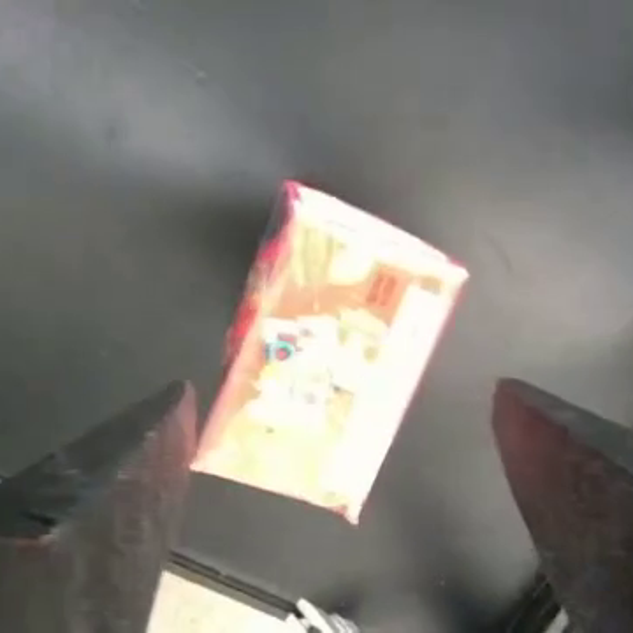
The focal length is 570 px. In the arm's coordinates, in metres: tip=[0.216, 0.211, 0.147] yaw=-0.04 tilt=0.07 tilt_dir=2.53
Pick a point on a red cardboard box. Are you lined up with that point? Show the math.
Red cardboard box: at (352, 291)
Spot straight below the gripper: (356, 359)
Error right in the image ≈ -0.002 m
Error up in the image ≈ 0.016 m
Image right, in the arm's axes = (cos(yaw), sin(yaw)) = (cos(-0.04), sin(-0.04)) = (0.999, -0.040)
Image up, in the arm's axes = (-sin(yaw), cos(yaw)) = (0.040, 0.999)
Move = error right × image right + error up × image up = -0.002 × (0.999, -0.040) + 0.016 × (0.040, 0.999) = (-0.001, 0.016) m
New position = tip + move = (0.216, 0.211) + (-0.001, 0.016) = (0.215, 0.227) m
Length of the move = √((-0.001)² + 0.016²) = 0.016 m
Lined up (within 0.02 m)? 0.016 < 0.02, so yes
